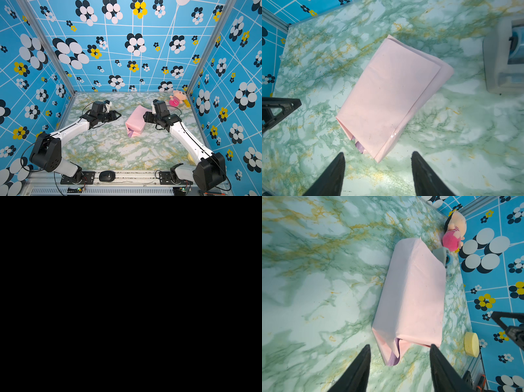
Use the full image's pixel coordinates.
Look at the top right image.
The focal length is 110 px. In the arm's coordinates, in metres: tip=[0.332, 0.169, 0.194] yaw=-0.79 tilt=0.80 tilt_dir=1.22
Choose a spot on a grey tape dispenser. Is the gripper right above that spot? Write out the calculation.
Grey tape dispenser: at (499, 62)
Where the gripper would land: (408, 135)
Offset right in the image ~ 0.168 m
Offset up in the image ~ 0.121 m
Image right, in the arm's axes = (cos(yaw), sin(yaw)) = (cos(-0.79), sin(-0.79)) = (0.704, -0.710)
Image up, in the arm's axes = (-sin(yaw), cos(yaw)) = (0.710, 0.704)
Move = offset right * image right + offset up * image up = 0.168 * (0.704, -0.710) + 0.121 * (0.710, 0.704) = (0.204, -0.034) m
New position = tip + move = (0.332, 0.169) + (0.204, -0.034) = (0.536, 0.135) m
Distance to move = sqrt(0.204**2 + (-0.034)**2) = 0.207 m
Lined up (within 0.02 m)? 0.207 >= 0.02, so no
